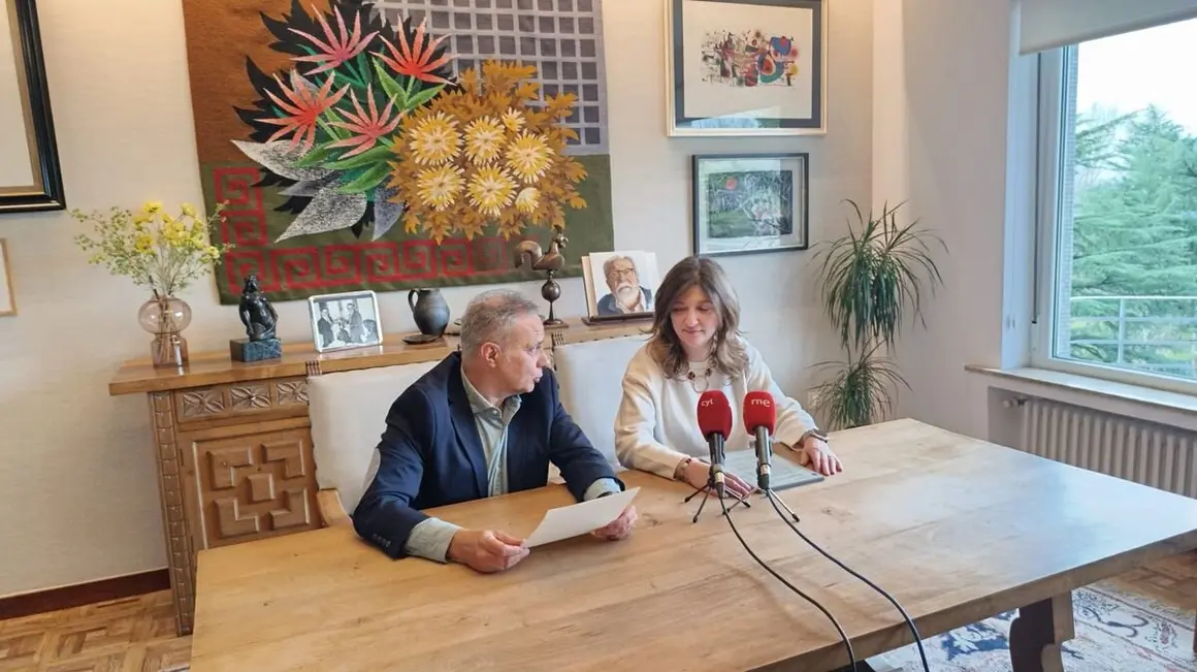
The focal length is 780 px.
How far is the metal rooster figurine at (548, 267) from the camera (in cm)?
302.0
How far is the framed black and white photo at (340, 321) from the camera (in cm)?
278.7
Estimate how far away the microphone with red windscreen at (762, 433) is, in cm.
138.7
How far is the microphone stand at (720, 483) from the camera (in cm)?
143.4
